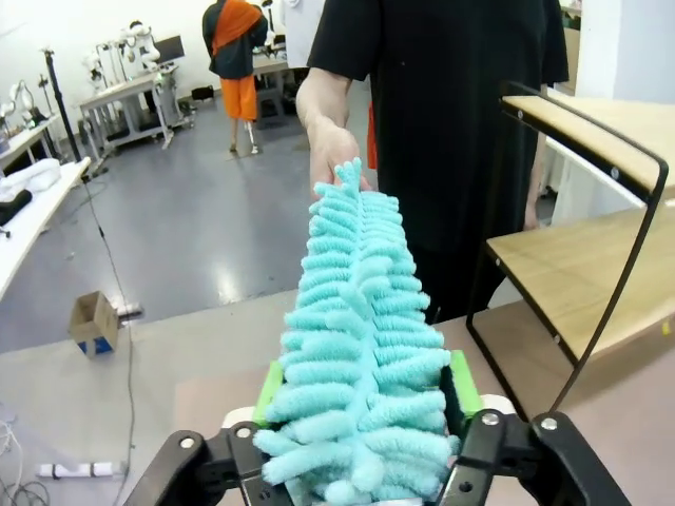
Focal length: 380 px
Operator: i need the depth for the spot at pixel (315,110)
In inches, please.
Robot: Approx. 21.1 inches
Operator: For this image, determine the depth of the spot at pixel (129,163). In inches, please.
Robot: Approx. 145.8 inches
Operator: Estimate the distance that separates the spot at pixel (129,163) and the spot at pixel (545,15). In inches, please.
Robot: Approx. 165.7 inches
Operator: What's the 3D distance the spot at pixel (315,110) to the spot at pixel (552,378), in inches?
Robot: Approx. 20.3 inches
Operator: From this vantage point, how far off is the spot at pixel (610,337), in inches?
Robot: Approx. 12.3 inches
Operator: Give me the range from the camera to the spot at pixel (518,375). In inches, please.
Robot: Approx. 18.6 inches
